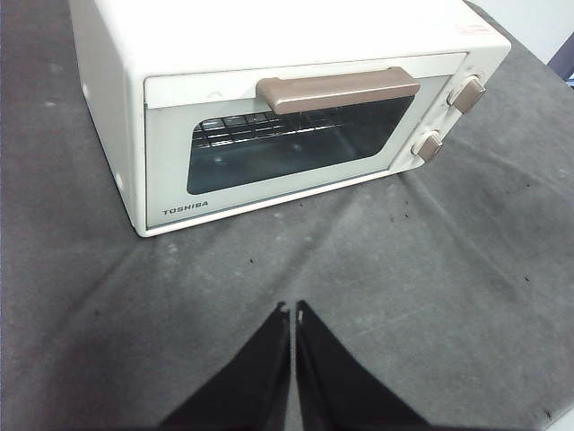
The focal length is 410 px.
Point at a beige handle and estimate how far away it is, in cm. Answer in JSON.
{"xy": [288, 96], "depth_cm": 27.1}
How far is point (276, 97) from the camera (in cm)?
26.9
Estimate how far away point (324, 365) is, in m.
0.082
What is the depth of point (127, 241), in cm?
38.9
